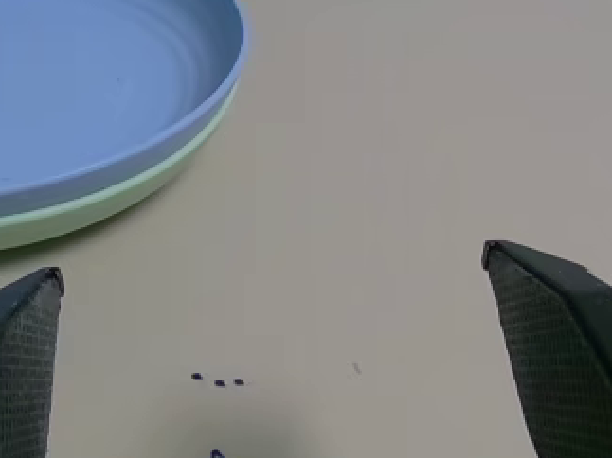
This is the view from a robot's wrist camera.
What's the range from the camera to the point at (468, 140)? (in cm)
about 31.9 centimetres
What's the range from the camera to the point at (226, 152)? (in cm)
about 27.8 centimetres
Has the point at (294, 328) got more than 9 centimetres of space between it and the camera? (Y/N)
Y
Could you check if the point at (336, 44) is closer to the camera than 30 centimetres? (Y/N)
N
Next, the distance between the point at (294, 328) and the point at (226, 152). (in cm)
about 8.5 centimetres
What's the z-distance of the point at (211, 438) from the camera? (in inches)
about 7.4 inches
